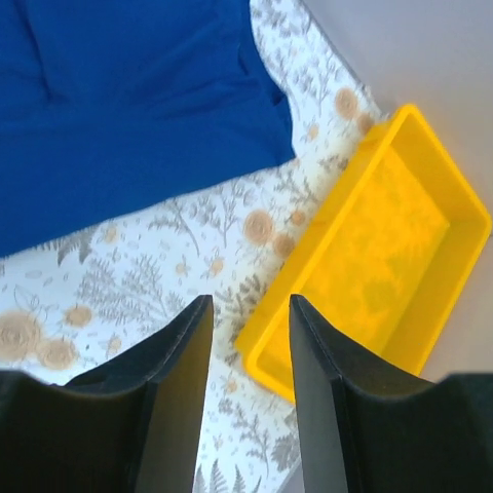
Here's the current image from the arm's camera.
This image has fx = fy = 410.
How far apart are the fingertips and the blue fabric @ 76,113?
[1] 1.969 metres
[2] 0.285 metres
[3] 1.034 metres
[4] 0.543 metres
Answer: [2] 0.285 metres
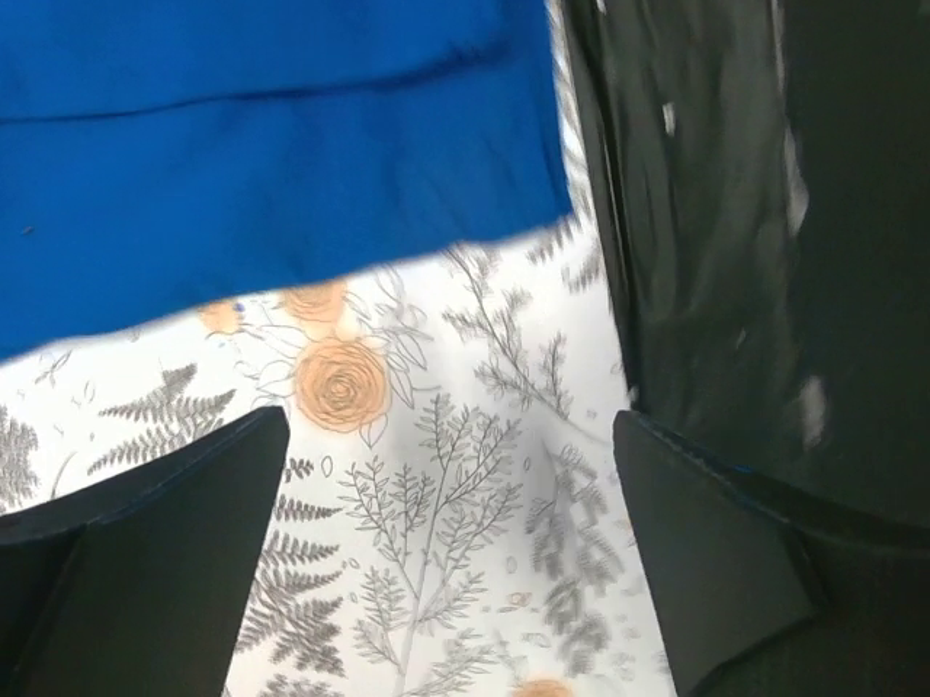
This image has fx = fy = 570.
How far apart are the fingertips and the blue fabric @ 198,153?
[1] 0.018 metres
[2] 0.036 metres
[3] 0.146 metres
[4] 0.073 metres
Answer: [3] 0.146 metres
